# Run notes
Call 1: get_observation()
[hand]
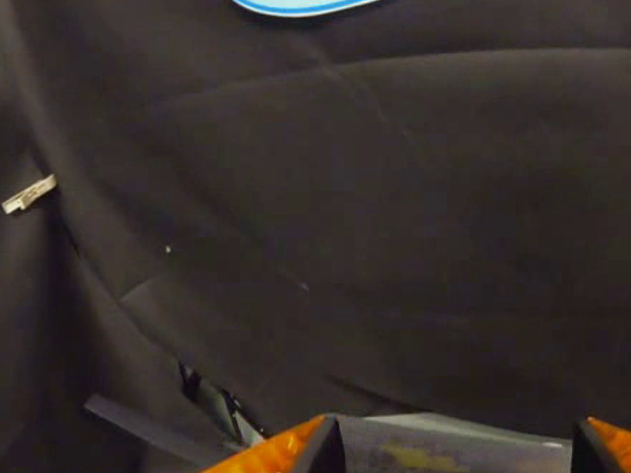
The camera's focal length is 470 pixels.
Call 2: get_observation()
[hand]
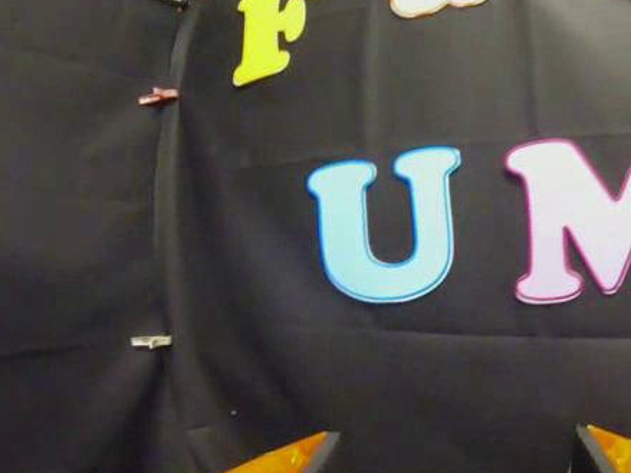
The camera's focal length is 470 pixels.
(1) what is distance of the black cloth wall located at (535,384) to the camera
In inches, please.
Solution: ~27.9 in
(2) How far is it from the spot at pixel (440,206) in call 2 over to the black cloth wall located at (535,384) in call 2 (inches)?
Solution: ~16.0 in
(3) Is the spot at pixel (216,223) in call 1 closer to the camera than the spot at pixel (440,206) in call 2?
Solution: yes
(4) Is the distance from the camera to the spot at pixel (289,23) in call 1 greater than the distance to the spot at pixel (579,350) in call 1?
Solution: no
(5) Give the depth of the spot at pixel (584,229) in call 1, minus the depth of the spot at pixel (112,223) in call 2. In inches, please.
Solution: -26.8 in
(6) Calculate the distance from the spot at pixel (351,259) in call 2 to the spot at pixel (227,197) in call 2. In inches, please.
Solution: ~15.1 in
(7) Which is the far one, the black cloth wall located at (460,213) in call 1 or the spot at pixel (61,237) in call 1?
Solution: the spot at pixel (61,237) in call 1
